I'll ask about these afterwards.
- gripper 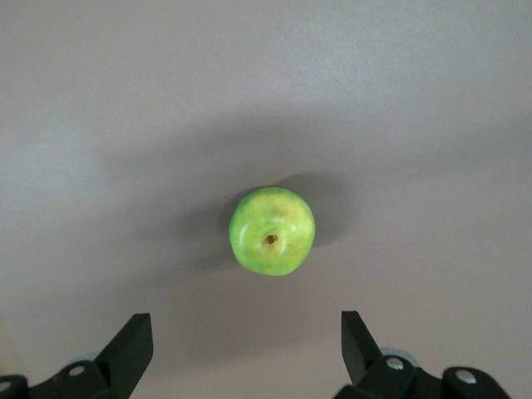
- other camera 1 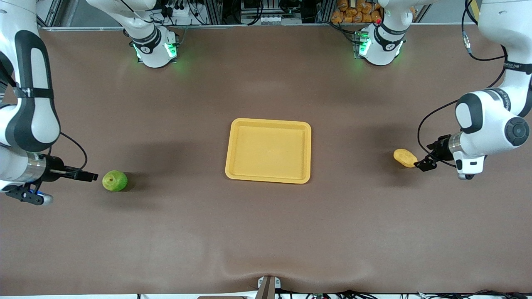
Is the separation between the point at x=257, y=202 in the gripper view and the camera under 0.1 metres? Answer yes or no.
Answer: no
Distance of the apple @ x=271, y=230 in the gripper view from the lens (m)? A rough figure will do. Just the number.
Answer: 0.28
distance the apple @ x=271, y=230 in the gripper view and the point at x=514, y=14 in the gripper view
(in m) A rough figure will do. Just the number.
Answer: 0.28
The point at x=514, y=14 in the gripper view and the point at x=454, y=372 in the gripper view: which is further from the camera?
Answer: point at x=514, y=14 in the gripper view
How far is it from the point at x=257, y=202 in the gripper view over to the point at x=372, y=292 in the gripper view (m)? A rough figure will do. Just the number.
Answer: 0.18
